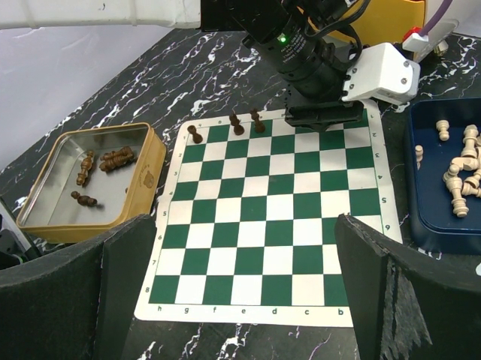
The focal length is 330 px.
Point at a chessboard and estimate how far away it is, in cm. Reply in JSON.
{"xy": [262, 187], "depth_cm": 46.9}
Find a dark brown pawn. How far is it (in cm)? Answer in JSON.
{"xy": [198, 138], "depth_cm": 54.4}
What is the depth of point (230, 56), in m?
0.66
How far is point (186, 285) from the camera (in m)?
0.42
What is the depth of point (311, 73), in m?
0.35
